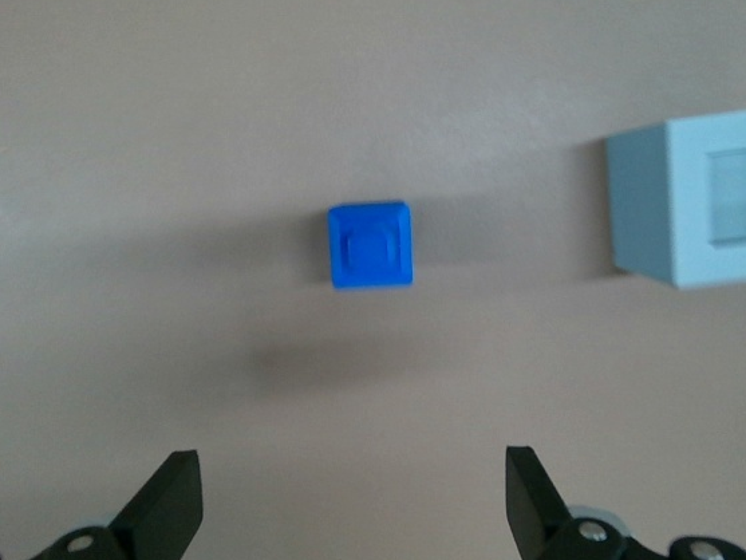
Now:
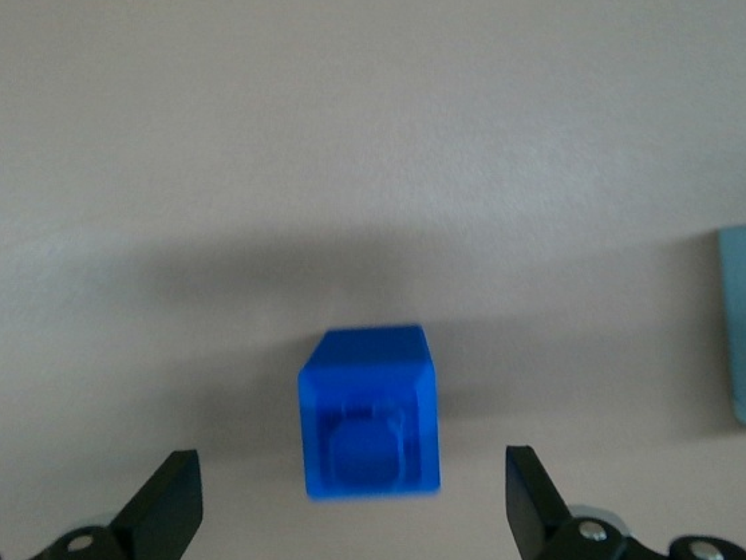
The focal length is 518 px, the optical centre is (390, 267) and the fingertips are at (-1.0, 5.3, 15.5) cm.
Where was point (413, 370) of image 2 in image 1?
[396, 208]
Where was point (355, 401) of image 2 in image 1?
[362, 225]
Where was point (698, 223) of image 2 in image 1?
[593, 131]
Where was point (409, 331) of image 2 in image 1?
[395, 203]
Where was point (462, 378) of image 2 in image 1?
[431, 238]
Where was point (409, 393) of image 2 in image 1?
[394, 221]
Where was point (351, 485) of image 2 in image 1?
[360, 275]
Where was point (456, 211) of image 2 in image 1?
[428, 122]
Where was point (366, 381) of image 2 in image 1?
[369, 213]
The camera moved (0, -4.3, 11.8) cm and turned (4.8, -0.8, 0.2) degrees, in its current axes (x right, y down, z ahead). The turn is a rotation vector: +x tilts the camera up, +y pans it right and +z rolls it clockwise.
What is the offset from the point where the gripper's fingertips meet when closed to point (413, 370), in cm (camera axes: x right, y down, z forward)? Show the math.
Match in image 1: (396, 208)
Lens distortion: small
Corrected for the turn = (396, 208) rotated by (-4.8, 0.8, -0.2) degrees = (403, 252)
Disparity in y = 252 − 370 = -118 px
Pixels from centre = 252 − 267 = -15 px
Depth = (focal length × move down − pixels from centre × move ahead) / disparity = (518 × (-4.3) − (-15) × 11.8) / (-118) = (-2227.4 − (-177)) / (-118) = -2050.4 / (-118) = 17.4 cm
Right of the camera = (x − centre x) × depth / focal length = (413 − 390) × 17.4 / 518 = 0.8 cm
Down from the camera = (y − centre y) × depth / focal length = (370 − 267) × 17.4 / 518 = 3.5 cm
From the fingertips = (right, down, depth) − fingertips = (0.8, 3.5, 17.4) − (-1.0, 5.3, 15.5) = (1.8, -1.8, 1.9) cm
Between the fingers? no
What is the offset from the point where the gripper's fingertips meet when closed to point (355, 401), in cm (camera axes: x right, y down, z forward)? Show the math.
Match in image 1: (362, 225)
Lens distortion: small
Corrected for the turn = (362, 225) rotated by (-4.8, 0.8, -0.2) degrees = (369, 269)
Disparity in y = 269 − 401 = -132 px
Pixels from centre = 269 − 267 = 2 px
Depth = (focal length × move down − pixels from centre × move ahead) / disparity = (518 × (-4.3) − 2 × 11.8) / (-132) = (-2227.4 − 23.6) / (-132) = -2251 / (-132) = 17.1 cm
Right of the camera = (x − centre x) × depth / focal length = (355 − 390) × 17.1 / 518 = -1.2 cm
Down from the camera = (y − centre y) × depth / focal length = (401 − 267) × 17.1 / 518 = 4.4 cm
From the fingertips = (right, down, depth) − fingertips = (-1.2, 4.4, 17.1) − (-1.0, 5.3, 15.5) = (-0.2, -0.9, 1.6) cm
Between the fingers? no
